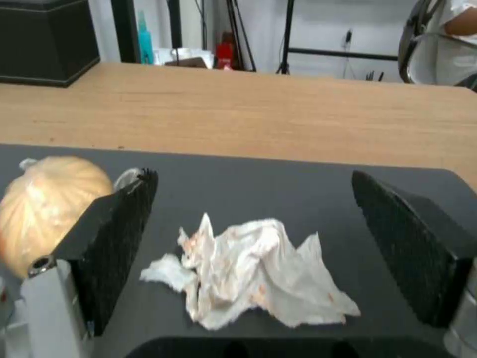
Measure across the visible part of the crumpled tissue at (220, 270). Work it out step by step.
Physical size ≈ 14.2 cm
Endpoints: (140, 273), (326, 268)
Size in pixels = √((326 - 140)² + (273 - 268)²) = 186 px
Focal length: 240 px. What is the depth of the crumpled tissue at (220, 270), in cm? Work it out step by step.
Depth = focal length · physical size / size in pixels = 240 · 14.2 / 186 = 18.3 cm
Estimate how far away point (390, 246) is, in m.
0.098
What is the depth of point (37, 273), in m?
0.068
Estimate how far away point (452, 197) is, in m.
0.287
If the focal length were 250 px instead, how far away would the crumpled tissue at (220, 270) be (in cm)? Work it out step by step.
Depth = focal length · physical size / size in pixels = 250 · 14.2 / 186 = 19.1 cm
